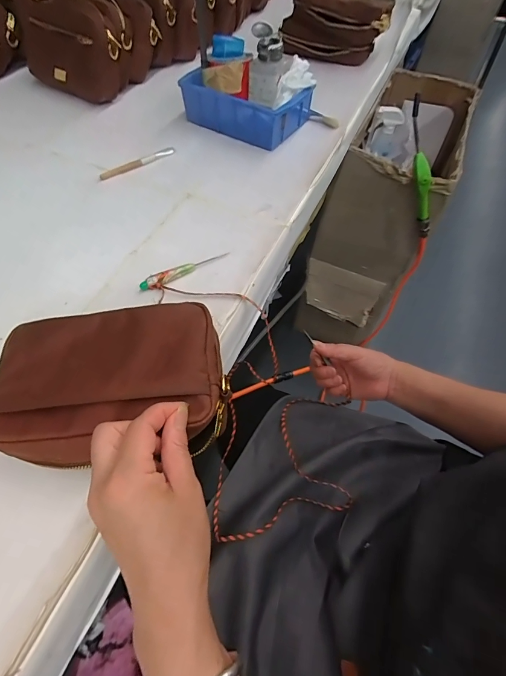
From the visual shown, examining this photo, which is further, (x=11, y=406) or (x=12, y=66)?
(x=12, y=66)

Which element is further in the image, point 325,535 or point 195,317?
point 325,535

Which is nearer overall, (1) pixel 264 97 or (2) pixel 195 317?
(2) pixel 195 317

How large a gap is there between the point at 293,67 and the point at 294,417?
55.9 cm

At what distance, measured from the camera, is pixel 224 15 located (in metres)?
0.783

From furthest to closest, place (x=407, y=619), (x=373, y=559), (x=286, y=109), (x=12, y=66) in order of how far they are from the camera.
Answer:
(x=12, y=66) > (x=286, y=109) > (x=373, y=559) > (x=407, y=619)

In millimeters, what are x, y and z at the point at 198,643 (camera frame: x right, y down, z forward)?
(-30, 171, 192)

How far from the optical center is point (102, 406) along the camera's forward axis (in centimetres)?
26.6

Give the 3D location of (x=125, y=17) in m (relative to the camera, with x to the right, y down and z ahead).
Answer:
(-0.234, -0.588, 0.629)

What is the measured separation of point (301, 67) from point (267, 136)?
127 millimetres

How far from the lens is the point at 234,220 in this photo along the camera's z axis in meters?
0.478

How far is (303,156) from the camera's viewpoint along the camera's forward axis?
572 millimetres

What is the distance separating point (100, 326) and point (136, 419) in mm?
105

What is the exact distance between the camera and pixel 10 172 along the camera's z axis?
21.71 inches

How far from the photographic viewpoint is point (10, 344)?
1.008 feet

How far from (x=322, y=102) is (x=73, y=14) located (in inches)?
23.13

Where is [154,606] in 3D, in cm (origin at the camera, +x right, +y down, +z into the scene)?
(-5.6, 15.2, 19.4)

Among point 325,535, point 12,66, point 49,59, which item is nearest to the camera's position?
point 325,535

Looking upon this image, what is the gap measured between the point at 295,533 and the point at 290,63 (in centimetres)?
69.7

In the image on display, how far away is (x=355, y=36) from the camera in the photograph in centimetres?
72.0

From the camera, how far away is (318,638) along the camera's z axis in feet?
1.189

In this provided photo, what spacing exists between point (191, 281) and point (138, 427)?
8.72 inches

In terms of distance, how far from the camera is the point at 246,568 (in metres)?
0.391
